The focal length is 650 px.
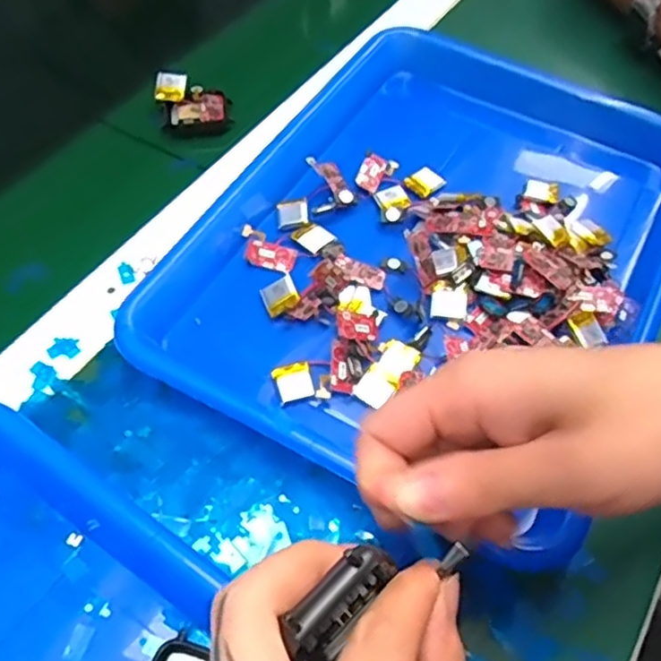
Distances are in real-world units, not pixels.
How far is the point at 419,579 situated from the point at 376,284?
0.209m

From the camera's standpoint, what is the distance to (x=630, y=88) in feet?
1.711

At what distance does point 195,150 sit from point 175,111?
3.3 centimetres

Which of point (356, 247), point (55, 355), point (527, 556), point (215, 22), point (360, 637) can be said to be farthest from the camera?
point (215, 22)

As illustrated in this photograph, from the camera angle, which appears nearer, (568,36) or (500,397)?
(500,397)

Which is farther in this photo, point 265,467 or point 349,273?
point 349,273

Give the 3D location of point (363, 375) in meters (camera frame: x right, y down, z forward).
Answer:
(0.017, 0.024, 0.338)

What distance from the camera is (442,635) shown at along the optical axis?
7.52 inches

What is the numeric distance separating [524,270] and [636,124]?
0.163 metres

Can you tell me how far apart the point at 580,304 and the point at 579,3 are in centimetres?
32.6

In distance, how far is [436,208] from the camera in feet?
1.296

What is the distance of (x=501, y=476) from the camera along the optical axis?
20.3cm

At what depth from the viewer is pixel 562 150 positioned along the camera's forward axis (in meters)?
0.467

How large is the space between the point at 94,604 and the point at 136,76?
3.845 ft

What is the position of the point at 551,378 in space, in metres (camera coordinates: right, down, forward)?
(0.069, 0.015, 0.202)

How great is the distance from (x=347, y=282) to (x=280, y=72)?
1.153m

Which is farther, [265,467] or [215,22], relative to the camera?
[215,22]

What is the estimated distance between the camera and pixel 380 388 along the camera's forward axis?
33.4 cm

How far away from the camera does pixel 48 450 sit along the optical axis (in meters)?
0.291

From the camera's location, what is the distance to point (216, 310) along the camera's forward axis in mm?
368

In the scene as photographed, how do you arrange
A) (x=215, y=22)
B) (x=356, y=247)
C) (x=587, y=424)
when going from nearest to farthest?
(x=587, y=424) → (x=356, y=247) → (x=215, y=22)

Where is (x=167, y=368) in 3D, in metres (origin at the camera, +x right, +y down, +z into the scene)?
(-0.080, 0.019, 0.323)

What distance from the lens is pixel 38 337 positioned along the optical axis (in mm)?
358
